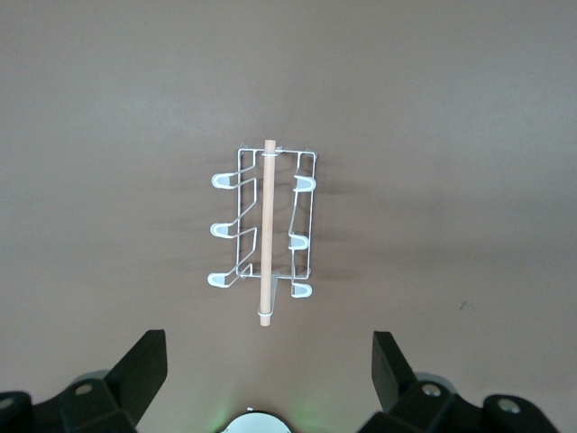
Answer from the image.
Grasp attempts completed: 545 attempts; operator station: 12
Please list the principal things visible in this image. Wire rack, light rod, black gripper fingers, plain surface
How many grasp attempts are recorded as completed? The record states that 545 attempts have been completed.
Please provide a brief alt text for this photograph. White wire rack on a plain surface
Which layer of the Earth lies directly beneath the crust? The mantle
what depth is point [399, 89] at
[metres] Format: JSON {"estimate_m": 0.582}
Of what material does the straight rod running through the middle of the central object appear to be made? The rod appears to be made of wood.
